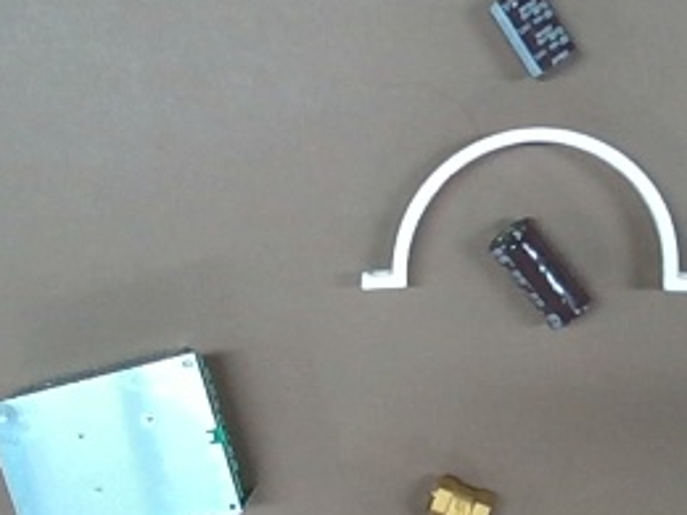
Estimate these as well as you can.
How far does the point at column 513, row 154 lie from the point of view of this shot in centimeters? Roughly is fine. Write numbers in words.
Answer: Fifty-nine centimetres.
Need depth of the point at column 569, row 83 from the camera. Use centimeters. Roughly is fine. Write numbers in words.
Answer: Fifty-eight centimetres.
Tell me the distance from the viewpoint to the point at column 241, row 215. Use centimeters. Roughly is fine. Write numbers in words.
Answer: Sixty-one centimetres.
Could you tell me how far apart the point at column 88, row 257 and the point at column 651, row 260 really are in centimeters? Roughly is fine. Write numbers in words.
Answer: Thirty-three centimetres.
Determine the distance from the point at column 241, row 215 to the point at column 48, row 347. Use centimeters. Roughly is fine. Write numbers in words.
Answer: Fourteen centimetres.
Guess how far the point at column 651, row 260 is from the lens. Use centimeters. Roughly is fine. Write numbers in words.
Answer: Fifty-nine centimetres.
